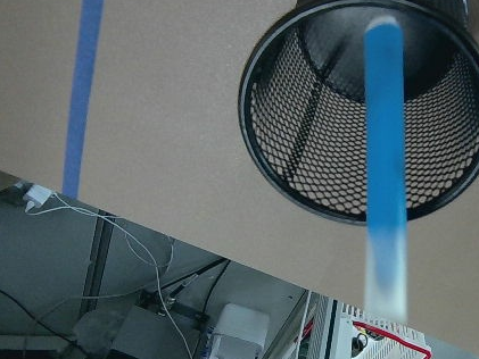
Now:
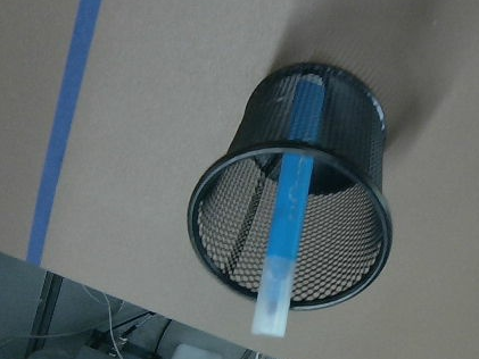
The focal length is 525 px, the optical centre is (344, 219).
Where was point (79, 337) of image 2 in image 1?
[128, 298]
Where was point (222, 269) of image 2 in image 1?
[280, 174]
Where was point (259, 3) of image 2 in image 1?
out of view
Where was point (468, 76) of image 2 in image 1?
out of view
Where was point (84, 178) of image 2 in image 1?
[118, 89]
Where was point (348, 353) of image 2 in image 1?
[419, 293]
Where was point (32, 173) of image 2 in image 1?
[60, 84]
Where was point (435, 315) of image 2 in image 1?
out of view
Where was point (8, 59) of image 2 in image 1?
out of view
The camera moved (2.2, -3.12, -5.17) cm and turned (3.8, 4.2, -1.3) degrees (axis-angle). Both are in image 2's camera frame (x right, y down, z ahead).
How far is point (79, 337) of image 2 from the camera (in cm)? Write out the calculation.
Same point in image 1: (128, 298)
Lens distortion: small
With the camera's turn undone = (128, 298) rotated by (-3.8, -4.2, 1.3) degrees = (76, 332)
Disparity in y = 332 - 337 = -5 px, too small to triangulate
Depth ~ 163.1 cm
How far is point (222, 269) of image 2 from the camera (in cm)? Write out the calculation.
Same point in image 1: (280, 174)
Lens distortion: small
With the camera's turn undone = (280, 174) rotated by (-3.8, -4.2, 1.3) degrees = (241, 207)
Disparity in y = 207 - 269 = -62 px
Pixels from centre = 207 - 219 = -12 px
Depth = (focal length * move down - pixels from centre * move ahead) / disparity = (525 * (-3.12) - (-12) * (-5.17)) / (-62) = (-1638 - 62.04) / (-62) = -1700.04 / (-62) = 27.4 cm
